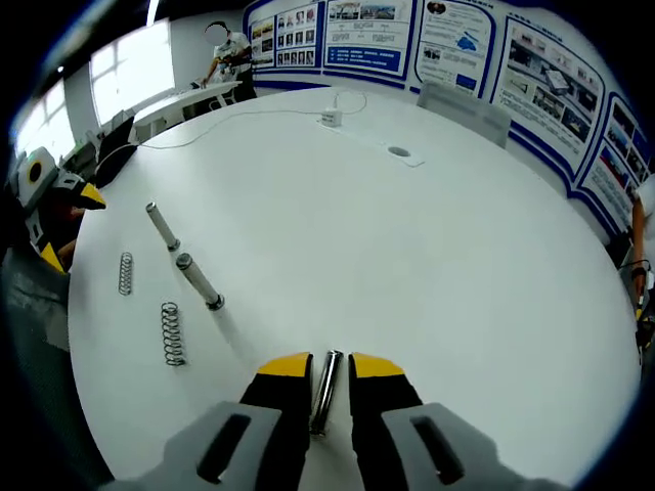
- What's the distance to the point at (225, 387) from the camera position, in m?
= 0.116
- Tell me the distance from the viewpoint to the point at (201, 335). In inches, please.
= 5.4
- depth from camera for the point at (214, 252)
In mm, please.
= 187
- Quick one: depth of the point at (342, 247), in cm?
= 19.9
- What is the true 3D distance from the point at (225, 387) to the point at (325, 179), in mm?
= 251
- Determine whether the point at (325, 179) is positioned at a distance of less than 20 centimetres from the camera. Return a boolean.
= False
